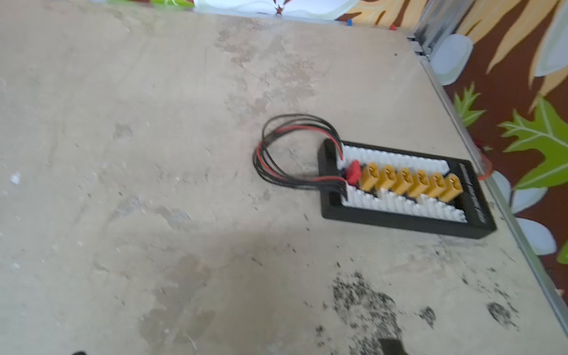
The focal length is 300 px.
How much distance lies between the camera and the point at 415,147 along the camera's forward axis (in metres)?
0.326

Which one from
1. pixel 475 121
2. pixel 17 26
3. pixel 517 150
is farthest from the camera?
pixel 475 121

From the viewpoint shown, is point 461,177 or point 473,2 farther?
point 473,2

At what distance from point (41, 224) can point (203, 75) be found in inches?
7.75

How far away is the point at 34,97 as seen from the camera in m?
0.236

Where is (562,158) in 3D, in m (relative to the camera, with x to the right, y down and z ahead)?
(0.269, -0.015, 0.344)

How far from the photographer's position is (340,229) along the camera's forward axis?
0.249 metres

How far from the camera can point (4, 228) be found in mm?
174

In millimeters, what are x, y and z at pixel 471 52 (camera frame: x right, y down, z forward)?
(242, -153, 453)

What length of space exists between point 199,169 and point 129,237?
0.077 metres

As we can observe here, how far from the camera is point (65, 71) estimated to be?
0.261m

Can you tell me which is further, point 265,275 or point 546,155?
point 546,155

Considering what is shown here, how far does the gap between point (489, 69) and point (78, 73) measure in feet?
1.564

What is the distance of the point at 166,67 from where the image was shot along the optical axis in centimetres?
29.9

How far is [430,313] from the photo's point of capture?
23.2 cm

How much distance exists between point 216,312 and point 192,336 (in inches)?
0.81

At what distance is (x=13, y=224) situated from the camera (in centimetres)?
17.8

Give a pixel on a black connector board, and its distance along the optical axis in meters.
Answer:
(404,188), 0.263 meters
